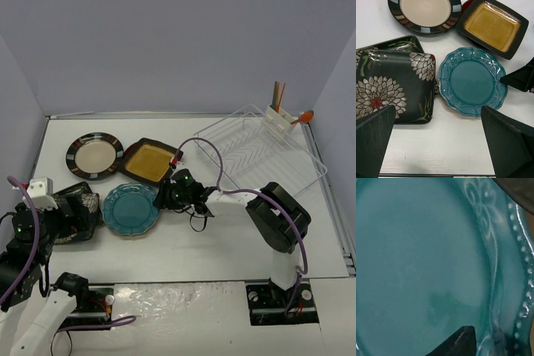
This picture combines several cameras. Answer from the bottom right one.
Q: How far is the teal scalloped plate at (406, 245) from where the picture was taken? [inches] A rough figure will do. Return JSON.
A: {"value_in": 8}
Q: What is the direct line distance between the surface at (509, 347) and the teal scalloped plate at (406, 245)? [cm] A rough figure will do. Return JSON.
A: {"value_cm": 9}
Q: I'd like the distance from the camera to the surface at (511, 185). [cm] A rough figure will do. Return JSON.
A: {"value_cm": 12}
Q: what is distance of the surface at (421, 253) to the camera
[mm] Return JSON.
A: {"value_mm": 200}
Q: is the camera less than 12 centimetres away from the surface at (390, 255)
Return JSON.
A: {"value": false}
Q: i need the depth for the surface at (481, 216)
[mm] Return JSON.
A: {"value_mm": 162}
